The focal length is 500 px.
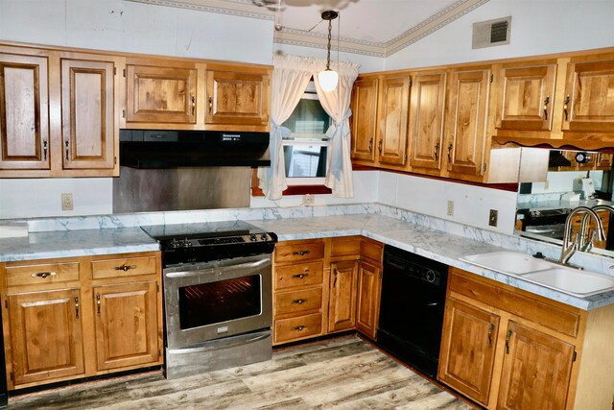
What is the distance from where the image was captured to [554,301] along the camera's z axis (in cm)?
268

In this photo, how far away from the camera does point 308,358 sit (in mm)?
3861

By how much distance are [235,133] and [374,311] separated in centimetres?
177

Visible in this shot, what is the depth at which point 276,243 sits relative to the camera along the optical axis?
12.4 feet

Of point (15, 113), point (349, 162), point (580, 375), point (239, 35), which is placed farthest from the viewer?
point (349, 162)

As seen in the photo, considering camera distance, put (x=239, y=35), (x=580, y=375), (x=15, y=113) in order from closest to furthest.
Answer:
(x=580, y=375) < (x=15, y=113) < (x=239, y=35)

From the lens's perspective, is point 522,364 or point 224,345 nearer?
point 522,364

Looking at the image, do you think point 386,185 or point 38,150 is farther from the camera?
point 386,185

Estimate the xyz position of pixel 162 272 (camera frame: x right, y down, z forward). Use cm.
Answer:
(-97, 45, 336)

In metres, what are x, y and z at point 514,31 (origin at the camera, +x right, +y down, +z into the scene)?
(1.44, -1.20, 3.47)

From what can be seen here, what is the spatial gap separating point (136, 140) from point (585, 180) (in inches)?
116

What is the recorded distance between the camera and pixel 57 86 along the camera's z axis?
3213mm

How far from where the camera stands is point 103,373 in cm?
334

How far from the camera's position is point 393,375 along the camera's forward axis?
3633 millimetres

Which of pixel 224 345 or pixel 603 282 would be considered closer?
pixel 603 282

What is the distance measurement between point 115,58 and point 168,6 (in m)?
0.54

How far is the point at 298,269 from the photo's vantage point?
391 centimetres

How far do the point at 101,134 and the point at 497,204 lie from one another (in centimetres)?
283

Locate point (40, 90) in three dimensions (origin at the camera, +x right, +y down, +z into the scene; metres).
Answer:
(-1.68, -0.72, 3.18)

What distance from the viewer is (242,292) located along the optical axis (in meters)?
3.65

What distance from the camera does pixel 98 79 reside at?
332 centimetres

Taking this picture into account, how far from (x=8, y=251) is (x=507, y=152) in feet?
10.6

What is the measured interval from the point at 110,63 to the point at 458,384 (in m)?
3.13
